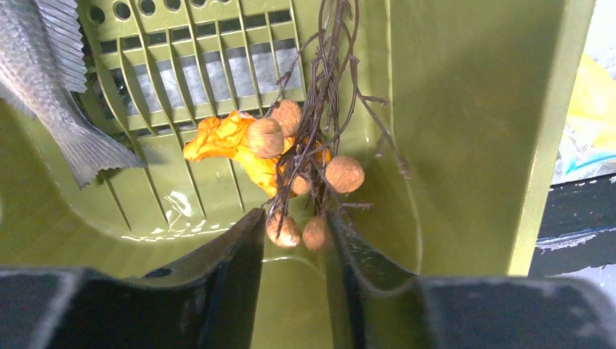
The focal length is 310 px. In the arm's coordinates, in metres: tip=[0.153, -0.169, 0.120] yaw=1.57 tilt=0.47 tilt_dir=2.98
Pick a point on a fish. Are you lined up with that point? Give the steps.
Fish: at (43, 70)
Going straight down, the gripper lands at: (289, 147)
Error right in the image ≈ -0.139 m
Error up in the image ≈ 0.058 m
Image right, in the arm's axes = (cos(yaw), sin(yaw)) = (cos(1.57), sin(1.57)) = (0.001, 1.000)
Image up, in the arm's axes = (-sin(yaw), cos(yaw)) = (-1.000, 0.001)
Move = error right × image right + error up × image up = -0.139 × (0.001, 1.000) + 0.058 × (-1.000, 0.001) = (-0.058, -0.139) m
Target = tip + move = (0.153, -0.169) + (-0.058, -0.139) = (0.095, -0.308) m
Distance to move = √((-0.058)² + (-0.139)²) = 0.151 m
Lined up (within 0.02 m)? 0.151 ≥ 0.02, so no
